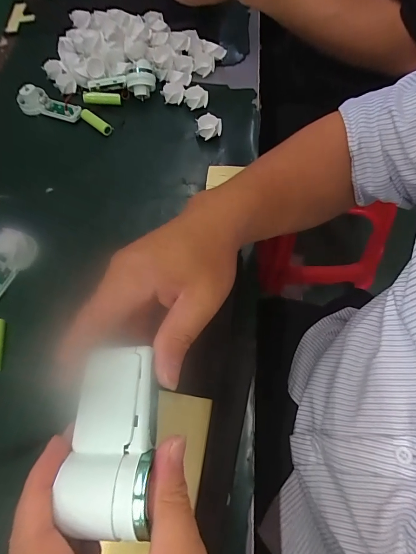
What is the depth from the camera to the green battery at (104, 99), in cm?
48.0
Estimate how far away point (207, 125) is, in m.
0.435
